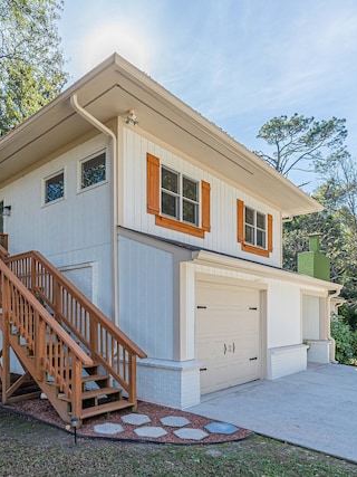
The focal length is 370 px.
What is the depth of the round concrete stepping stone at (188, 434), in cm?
419.9
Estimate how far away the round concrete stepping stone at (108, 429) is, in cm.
428.1
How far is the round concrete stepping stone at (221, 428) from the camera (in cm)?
442.2
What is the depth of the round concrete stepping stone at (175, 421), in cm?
459.8
